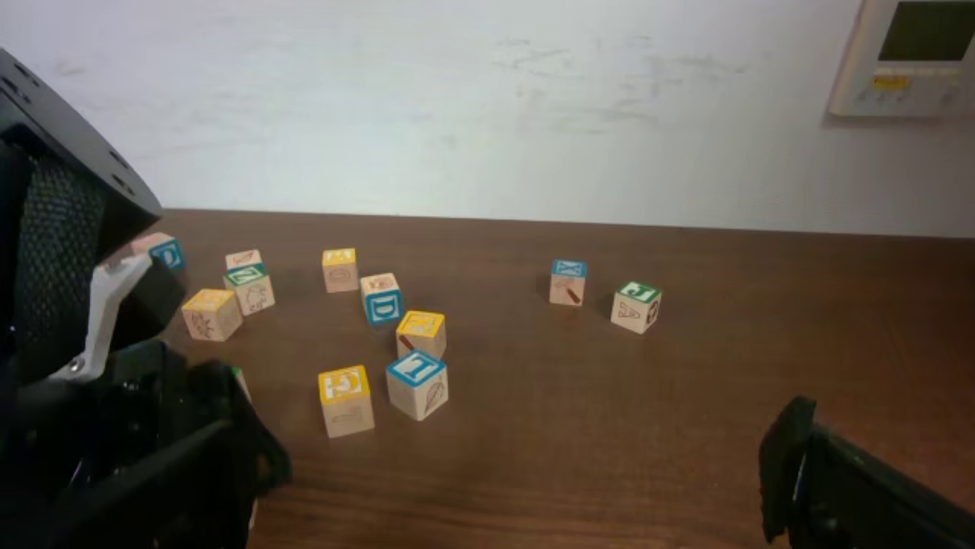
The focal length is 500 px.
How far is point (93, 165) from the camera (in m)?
0.129
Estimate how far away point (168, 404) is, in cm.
18.2
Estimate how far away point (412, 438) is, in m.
0.323
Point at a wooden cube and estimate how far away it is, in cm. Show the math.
Pixel: (343, 383)
Edges: (340, 369), (352, 432)
Span in the image = √((352 - 340)² + (432 - 369)²) = 64 px
Physical span ≈ 4.2 cm
Depth = focal length × physical span / span in the image = 500 × 4.2 / 64 = 32.8 cm
